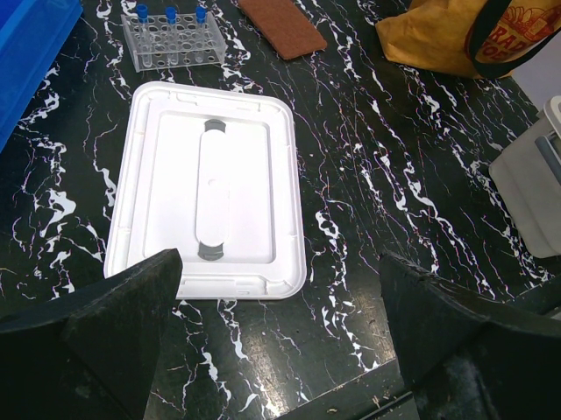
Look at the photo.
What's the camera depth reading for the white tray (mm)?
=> It's about 433 millimeters away.
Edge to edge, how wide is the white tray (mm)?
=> Best guess: 219 millimeters.
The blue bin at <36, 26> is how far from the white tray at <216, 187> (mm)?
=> They're about 290 millimeters apart.
